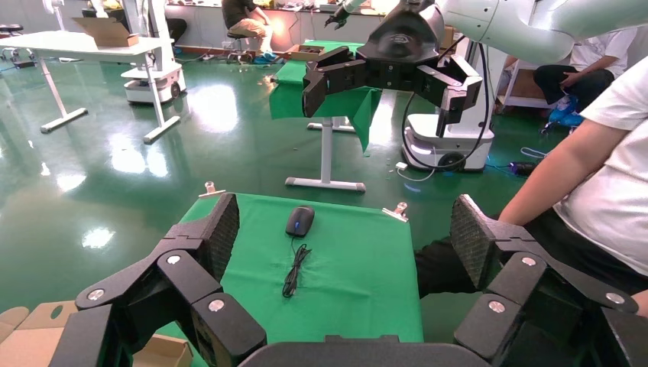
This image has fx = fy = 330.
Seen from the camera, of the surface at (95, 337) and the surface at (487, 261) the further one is the surface at (487, 261).
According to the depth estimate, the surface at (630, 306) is 90 millimeters from the camera.
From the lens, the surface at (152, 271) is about 104 millimeters away.
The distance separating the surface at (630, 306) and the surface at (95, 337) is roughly 138 millimeters.
